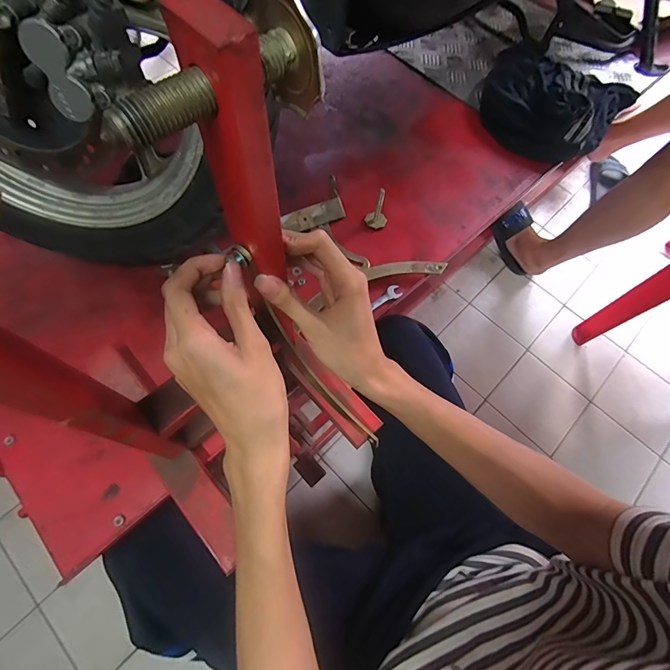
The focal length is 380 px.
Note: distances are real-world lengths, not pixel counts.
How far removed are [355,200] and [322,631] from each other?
0.575 metres

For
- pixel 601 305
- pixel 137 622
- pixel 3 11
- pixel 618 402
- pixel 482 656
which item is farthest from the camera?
pixel 601 305

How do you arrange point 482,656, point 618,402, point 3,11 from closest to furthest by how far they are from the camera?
point 3,11, point 482,656, point 618,402

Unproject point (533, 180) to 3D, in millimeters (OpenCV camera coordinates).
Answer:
(337, -261, 650)

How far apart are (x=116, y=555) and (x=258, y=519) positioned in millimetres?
300

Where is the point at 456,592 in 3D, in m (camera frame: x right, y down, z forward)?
(0.146, 0.309, 0.460)

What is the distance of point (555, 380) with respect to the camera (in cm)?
104.1

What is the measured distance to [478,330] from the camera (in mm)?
1094

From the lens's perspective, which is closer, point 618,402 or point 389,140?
point 389,140

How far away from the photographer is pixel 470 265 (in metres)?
1.159

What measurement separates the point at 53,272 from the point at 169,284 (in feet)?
1.348

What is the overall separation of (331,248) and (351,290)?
0.035 m

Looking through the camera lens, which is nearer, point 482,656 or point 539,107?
point 482,656

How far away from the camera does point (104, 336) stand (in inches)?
19.38

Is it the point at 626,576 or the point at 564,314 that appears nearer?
the point at 626,576

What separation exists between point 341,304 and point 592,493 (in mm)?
277

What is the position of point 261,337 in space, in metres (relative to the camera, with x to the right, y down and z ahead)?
(-0.052, 0.002, 0.270)

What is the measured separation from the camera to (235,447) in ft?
0.854

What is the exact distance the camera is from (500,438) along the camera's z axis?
354 mm

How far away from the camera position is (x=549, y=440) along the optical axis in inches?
38.21

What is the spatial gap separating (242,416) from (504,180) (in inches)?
24.29

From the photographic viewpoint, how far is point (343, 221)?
23.27 inches

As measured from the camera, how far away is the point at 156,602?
0.443 meters
